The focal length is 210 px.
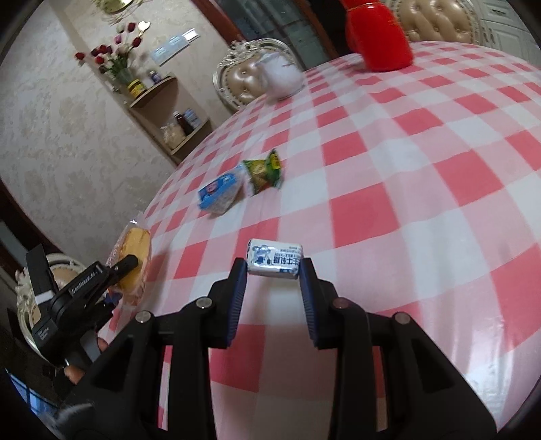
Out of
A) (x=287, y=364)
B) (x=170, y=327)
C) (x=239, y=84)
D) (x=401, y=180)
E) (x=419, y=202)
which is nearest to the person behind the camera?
(x=170, y=327)

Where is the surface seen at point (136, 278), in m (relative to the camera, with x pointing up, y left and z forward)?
(-0.076, 0.157, 0.193)

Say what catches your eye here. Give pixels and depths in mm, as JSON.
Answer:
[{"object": "table", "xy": [406, 203], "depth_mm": 138}, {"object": "small white packet", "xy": [275, 259], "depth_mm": 122}]

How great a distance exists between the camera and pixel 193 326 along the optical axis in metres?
0.063

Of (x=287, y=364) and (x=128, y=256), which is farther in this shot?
(x=128, y=256)

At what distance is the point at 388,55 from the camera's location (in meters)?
0.290

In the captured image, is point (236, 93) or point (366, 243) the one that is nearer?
point (366, 243)

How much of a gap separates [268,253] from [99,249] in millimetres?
1363

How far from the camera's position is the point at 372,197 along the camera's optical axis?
6.39 inches

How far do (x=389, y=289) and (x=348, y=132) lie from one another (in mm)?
210

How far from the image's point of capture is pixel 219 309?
7.8cm

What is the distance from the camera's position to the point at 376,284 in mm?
115

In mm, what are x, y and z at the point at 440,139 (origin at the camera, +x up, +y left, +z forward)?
(75, -171, 151)

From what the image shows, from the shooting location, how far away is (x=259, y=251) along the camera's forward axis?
125mm

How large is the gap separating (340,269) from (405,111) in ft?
0.739

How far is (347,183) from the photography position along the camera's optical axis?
190 millimetres

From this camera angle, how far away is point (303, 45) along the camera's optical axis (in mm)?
1263

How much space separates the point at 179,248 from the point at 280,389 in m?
0.255
